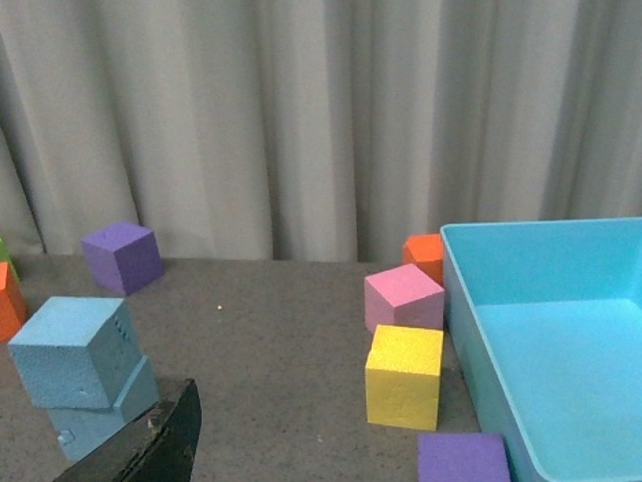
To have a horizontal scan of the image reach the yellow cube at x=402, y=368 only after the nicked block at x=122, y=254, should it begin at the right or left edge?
left

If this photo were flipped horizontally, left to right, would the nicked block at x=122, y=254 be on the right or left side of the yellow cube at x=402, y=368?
right

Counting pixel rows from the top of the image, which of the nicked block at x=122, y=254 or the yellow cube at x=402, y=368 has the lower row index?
the nicked block

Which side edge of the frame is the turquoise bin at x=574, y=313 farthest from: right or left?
left

